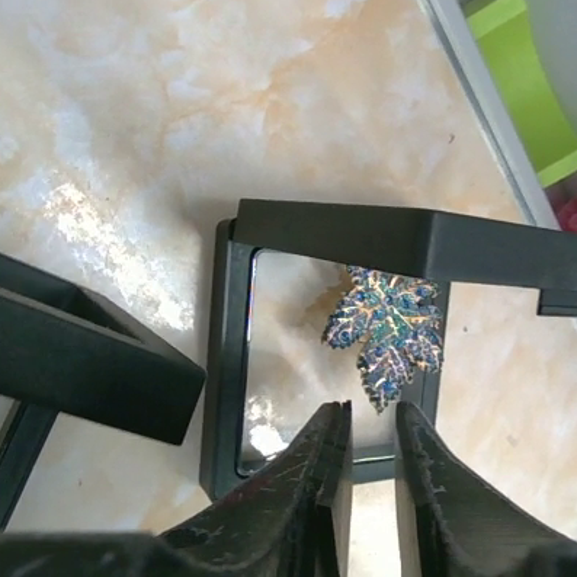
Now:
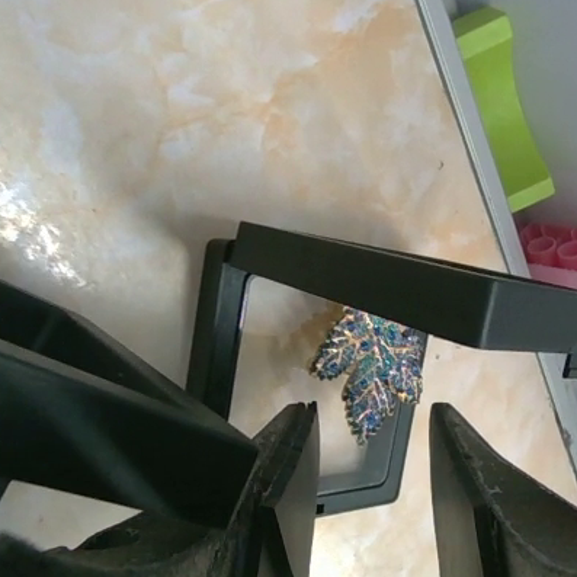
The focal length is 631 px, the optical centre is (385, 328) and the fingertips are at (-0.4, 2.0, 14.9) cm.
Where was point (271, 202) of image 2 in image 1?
[276, 184]
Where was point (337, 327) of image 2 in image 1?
[347, 297]
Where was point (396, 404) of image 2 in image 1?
[415, 373]
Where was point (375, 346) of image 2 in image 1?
[389, 315]
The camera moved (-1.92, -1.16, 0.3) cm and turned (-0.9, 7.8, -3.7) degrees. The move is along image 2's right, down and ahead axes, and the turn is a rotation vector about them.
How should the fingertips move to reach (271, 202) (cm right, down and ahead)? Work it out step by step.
Same point in image 1: (276, 184)
Lens distortion: small
Without the rotation = (276, 184) rotated by (0.9, -7.8, 3.7) degrees = (195, 159)
Shift in x = 195 − 271 = -76 px
Pixels from centre = 195 − 385 = -190 px
Depth = (focal length × move right − pixels from centre × move ahead) ÷ shift = (631 × (-1.92) − (-190) × 0.3) ÷ (-76) = (-1211.52 − (-57)) ÷ (-76) = -1154.52 ÷ (-76) = 15.2 cm
Right of the camera = (x − centre x) × depth ÷ focal length = (271 − 385) × 15.2 ÷ 631 = -2.7 cm
Down from the camera = (y − centre y) × depth ÷ focal length = (202 − 328) × 15.2 ÷ 631 = -3.0 cm
Offset = (right, down, depth) − fingertips = (-2.7, -3.0, 15.2) − (-0.4, 2.0, 14.9) = (-2.3, -5.0, 0.3) cm
Between the fingers? no
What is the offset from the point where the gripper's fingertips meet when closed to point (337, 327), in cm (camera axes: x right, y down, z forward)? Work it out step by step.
Same point in image 1: (347, 297)
Lens distortion: small
Without the rotation = (347, 297) rotated by (0.9, -7.8, 3.7) degrees = (262, 281)
Shift in x = 262 − 337 = -75 px
Pixels from centre = 262 − 385 = -123 px
Depth = (focal length × move right − pixels from centre × move ahead) ÷ shift = (631 × (-1.92) − (-123) × 0.3) ÷ (-75) = (-1211.52 − (-36.9)) ÷ (-75) = -1174.62 ÷ (-75) = 15.7 cm
Right of the camera = (x − centre x) × depth ÷ focal length = (337 − 385) × 15.7 ÷ 631 = -1.2 cm
Down from the camera = (y − centre y) × depth ÷ focal length = (327 − 328) × 15.7 ÷ 631 = 0.0 cm
Offset = (right, down, depth) − fingertips = (-1.2, 0.0, 15.7) − (-0.4, 2.0, 14.9) = (-0.8, -2.0, 0.8) cm
Between the fingers? no
